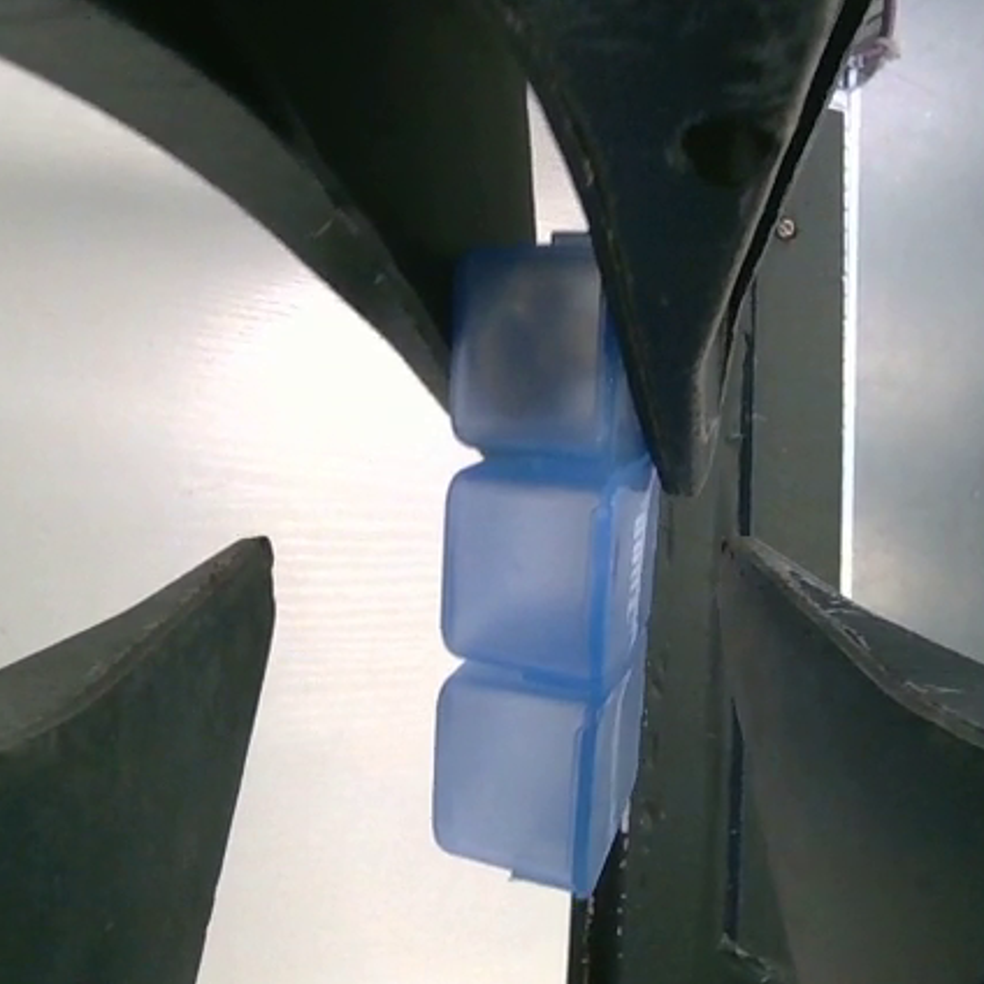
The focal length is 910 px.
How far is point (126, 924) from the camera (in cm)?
9.2
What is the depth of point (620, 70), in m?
0.064
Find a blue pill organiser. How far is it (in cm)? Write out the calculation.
Location: (553, 518)
Edges: (535, 881), (563, 236)
Apparent size = √((563 − 535)² + (881 − 236)²) = 646 px
True size ≈ 8.5 cm
Distance from the camera = focal length × true size ÷ apparent size = 910 × 8.5 ÷ 646 = 12.0 cm
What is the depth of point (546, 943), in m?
0.372
